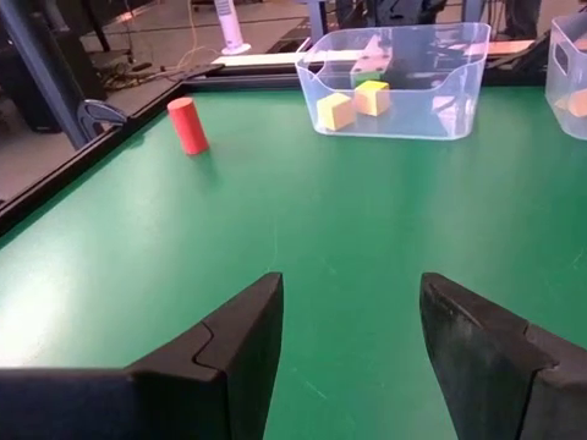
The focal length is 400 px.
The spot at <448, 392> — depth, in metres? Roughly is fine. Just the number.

0.09

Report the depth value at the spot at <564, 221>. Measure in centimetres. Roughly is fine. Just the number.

29

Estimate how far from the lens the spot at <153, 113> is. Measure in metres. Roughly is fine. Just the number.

0.60

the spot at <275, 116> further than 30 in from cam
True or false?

false

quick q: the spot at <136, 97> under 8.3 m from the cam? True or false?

true

